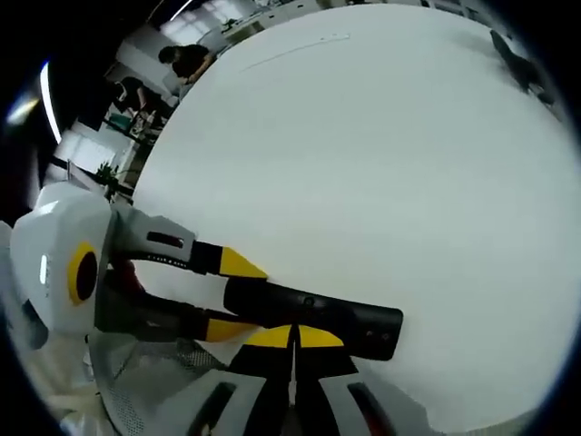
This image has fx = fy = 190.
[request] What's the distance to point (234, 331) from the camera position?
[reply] about 5.4 in
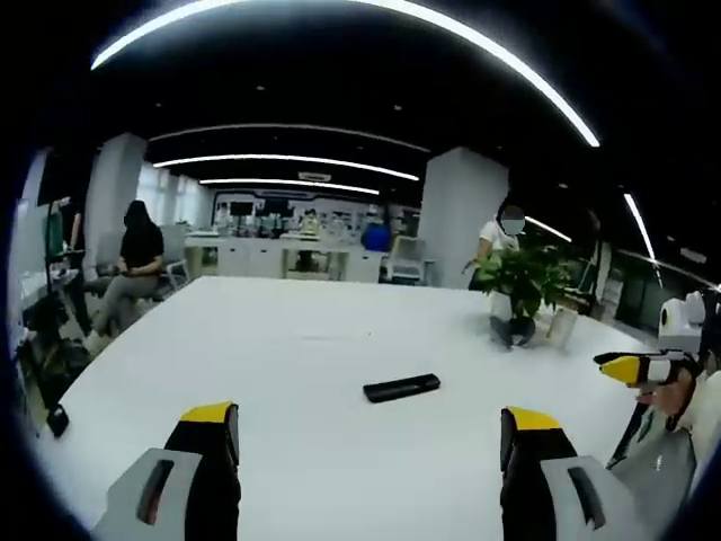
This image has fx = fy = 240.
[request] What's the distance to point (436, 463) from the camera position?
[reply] about 9.5 in
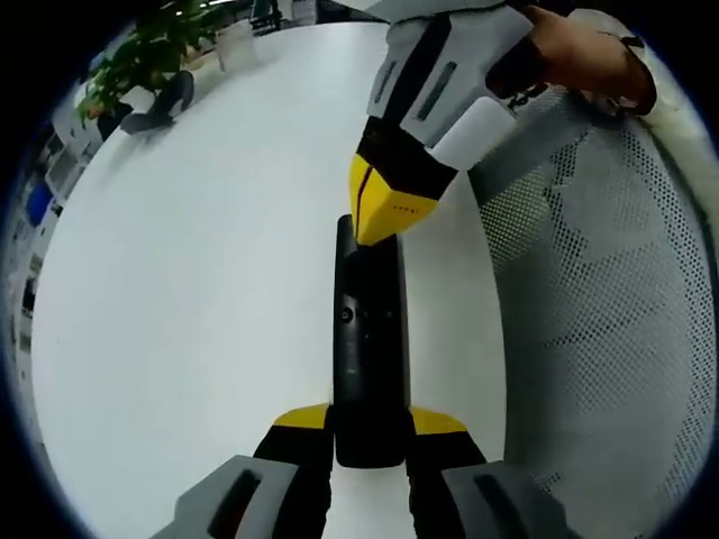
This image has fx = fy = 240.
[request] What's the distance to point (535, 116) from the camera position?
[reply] about 4.6 in
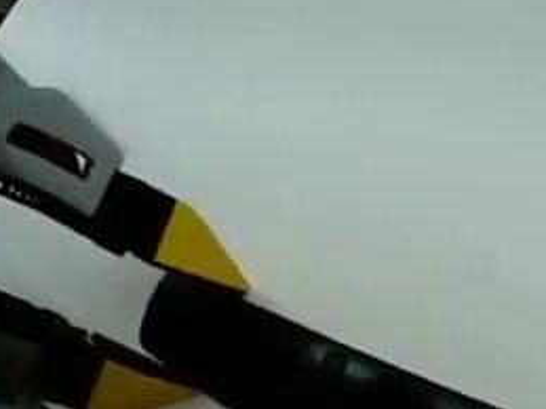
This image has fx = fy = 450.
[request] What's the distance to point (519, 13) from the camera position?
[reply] about 6.3 in
